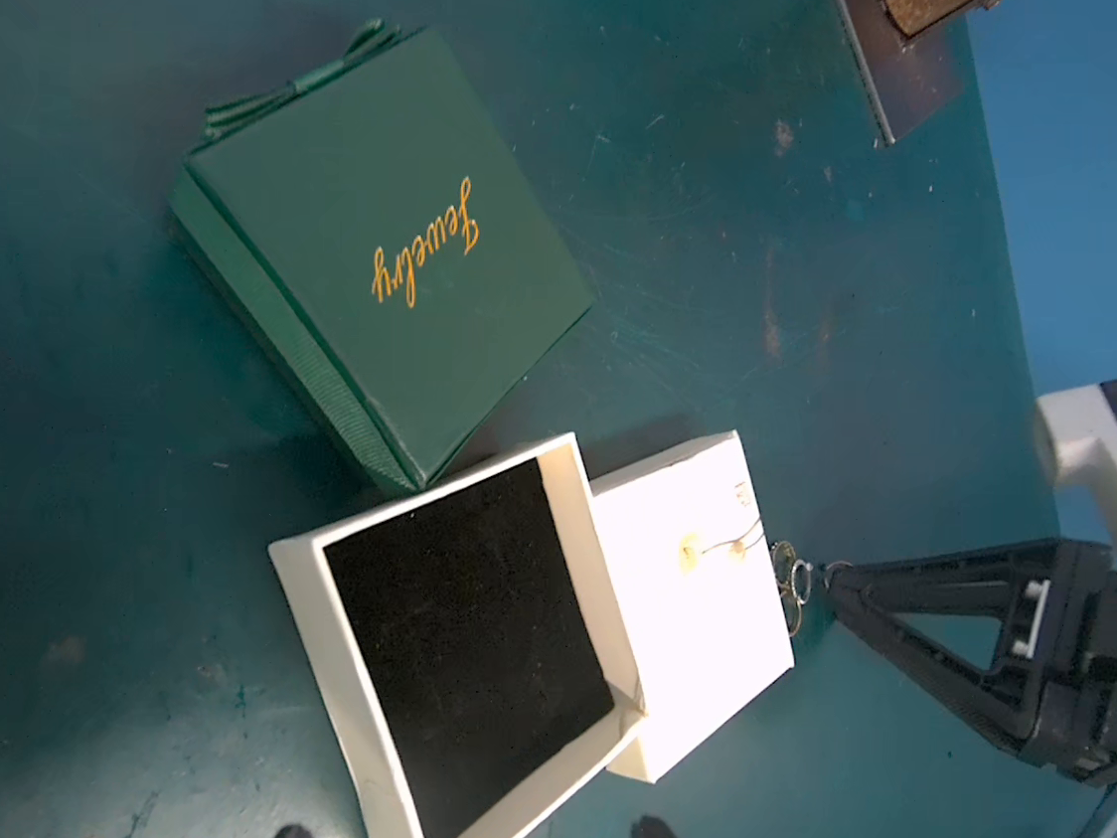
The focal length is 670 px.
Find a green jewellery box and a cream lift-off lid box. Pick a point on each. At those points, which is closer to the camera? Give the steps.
Green jewellery box: at (361, 216), depth ~ 15.6 cm
Cream lift-off lid box: at (646, 551), depth ~ 21.0 cm
Compare the depths: 15.6 < 21.0
Closer: green jewellery box
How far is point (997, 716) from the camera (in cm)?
23.2
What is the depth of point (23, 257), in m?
0.147
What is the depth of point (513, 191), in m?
0.182
